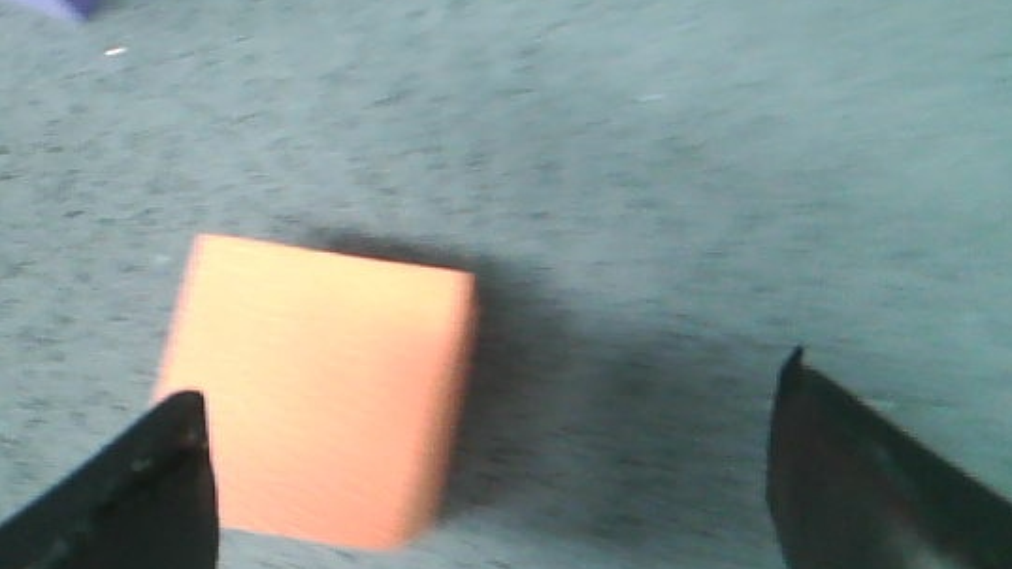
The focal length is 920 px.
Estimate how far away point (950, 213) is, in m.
0.264
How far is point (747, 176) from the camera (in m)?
0.268
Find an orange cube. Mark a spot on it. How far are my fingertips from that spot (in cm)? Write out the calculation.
Where the fingertips would meet: at (493, 445), depth ≈ 11.7 cm
Orange cube: at (326, 357), depth ≈ 19.0 cm
Ahead = object depth − fingertip depth = 19.0 − 11.7 = 7.3 cm
Right of the fingertips ≈ -3.4 cm
Down from the fingertips ≈ 0.2 cm
Total distance = √(ahead² + right² + down²) = √(7.3² + (-3.4)² + 0.2²) = 8.1 cm
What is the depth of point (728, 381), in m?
0.250
